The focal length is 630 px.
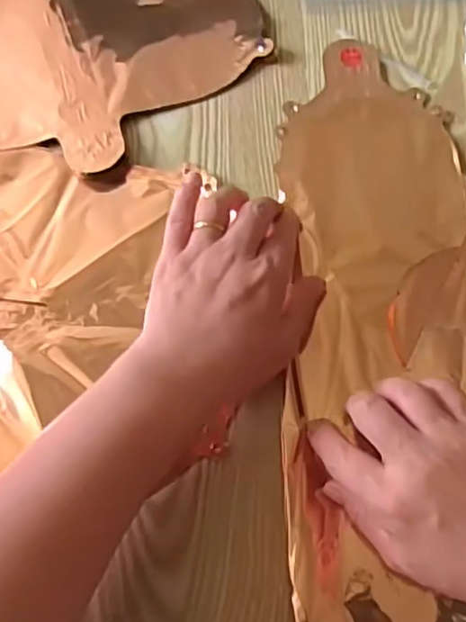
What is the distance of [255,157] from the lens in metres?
0.440

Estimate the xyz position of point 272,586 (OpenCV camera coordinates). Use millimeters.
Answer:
(23, 152, 335)

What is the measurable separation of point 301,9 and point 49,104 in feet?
0.644

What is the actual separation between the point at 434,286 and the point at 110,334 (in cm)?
20.6

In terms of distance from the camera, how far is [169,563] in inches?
13.60

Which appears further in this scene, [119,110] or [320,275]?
[119,110]

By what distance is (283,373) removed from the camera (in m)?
0.378

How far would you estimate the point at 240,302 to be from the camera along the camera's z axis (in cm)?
33.8

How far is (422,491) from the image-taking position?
0.283 metres

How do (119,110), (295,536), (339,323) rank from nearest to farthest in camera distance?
(295,536), (339,323), (119,110)

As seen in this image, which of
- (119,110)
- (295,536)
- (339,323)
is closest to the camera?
(295,536)

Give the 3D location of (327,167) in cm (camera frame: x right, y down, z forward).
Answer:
(6.8, -9.6, 43.1)

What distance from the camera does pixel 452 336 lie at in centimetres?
36.7

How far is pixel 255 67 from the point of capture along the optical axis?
1.536 ft

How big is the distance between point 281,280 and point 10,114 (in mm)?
244

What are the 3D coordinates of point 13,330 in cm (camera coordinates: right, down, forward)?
(-13.2, 1.4, 41.1)

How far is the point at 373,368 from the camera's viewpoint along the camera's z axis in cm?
37.3

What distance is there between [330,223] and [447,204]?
0.079 metres

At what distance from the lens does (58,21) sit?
19.75 inches

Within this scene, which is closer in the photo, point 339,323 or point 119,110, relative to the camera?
point 339,323

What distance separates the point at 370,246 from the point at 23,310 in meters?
0.223

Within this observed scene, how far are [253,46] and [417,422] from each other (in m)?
0.303

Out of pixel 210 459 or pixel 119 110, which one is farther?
pixel 119 110
